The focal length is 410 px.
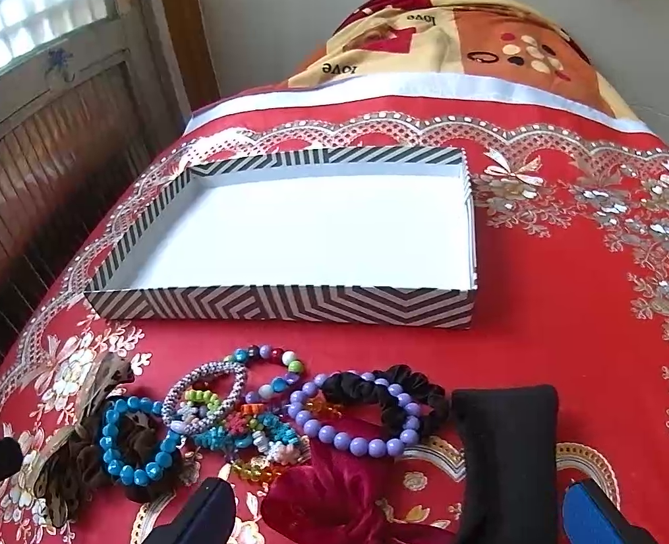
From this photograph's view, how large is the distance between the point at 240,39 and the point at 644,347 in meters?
0.966

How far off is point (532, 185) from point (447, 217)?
5.08 inches

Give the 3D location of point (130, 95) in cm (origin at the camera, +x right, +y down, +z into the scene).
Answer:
(-41.5, -37.7, 69.8)

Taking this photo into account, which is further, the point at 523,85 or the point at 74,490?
the point at 523,85

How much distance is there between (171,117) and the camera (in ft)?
2.723

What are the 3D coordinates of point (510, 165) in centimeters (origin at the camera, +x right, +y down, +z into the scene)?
(20.0, -13.6, 44.1)

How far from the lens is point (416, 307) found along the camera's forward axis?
0.257 m

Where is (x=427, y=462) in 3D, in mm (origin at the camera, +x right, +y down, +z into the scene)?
(49, 102, 198)

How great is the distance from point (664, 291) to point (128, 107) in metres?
0.892

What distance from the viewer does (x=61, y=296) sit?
40.6 centimetres

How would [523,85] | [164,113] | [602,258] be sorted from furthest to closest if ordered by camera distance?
1. [164,113]
2. [523,85]
3. [602,258]

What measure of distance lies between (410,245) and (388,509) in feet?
0.716

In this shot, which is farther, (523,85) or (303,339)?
(523,85)

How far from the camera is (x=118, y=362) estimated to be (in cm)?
25.4

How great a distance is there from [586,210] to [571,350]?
0.663ft

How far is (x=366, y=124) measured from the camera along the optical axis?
0.504 meters

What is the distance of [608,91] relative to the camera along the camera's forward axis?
534mm

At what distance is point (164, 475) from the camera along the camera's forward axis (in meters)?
0.216

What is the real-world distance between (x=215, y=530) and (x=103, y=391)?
0.199m

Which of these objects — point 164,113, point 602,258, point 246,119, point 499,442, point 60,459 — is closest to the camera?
point 499,442

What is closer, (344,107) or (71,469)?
(71,469)

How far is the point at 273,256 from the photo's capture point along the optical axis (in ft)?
1.178

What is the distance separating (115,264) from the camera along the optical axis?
0.365 metres
